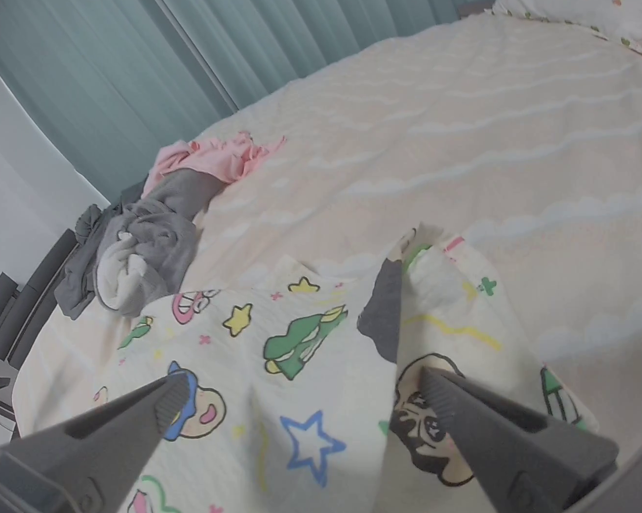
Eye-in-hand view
### Estimate the true distance between the point at (256, 129) and the point at (168, 275). Give it in millimetres.
~488 millimeters

### Between the point at (227, 312) and the point at (461, 189), how much farther out is the latter in millimetres?
My estimate is 25 millimeters.

### Give me the depth of the point at (499, 265). Give it in millimetres.
Roughly 130 millimeters from the viewpoint.

### What is the depth value of the point at (256, 129) in millimetres?
Estimated at 606 millimeters.

